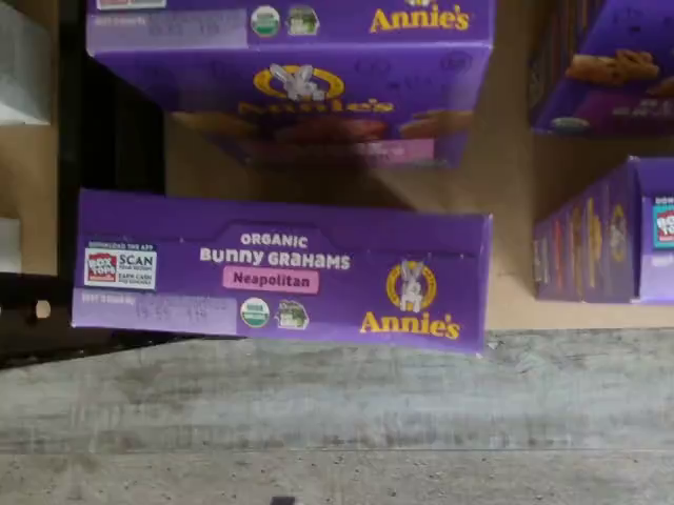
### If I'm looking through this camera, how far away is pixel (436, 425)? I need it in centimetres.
46.1 centimetres

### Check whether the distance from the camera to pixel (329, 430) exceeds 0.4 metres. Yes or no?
yes

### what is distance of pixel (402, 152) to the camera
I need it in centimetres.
35.0 centimetres

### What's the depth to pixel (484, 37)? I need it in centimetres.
20.3 centimetres

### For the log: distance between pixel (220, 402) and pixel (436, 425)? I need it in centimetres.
16.4 centimetres

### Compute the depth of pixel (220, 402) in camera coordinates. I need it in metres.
0.486 metres

